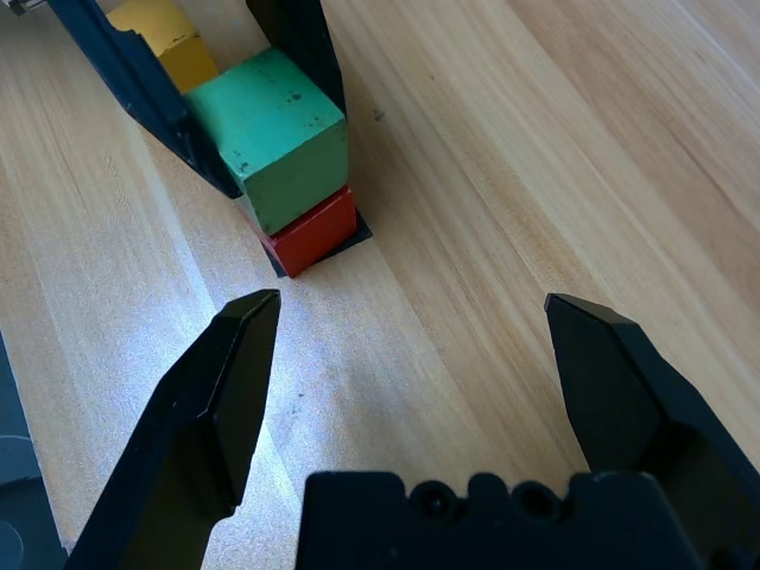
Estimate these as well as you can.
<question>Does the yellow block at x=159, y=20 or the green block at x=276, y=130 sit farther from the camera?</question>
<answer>The yellow block is the farther one.</answer>
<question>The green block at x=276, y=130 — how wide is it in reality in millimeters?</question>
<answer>I'd put it at 40mm.</answer>
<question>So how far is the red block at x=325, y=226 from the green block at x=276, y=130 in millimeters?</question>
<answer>About 55mm.</answer>
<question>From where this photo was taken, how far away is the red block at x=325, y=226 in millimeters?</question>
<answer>It's about 199mm away.</answer>
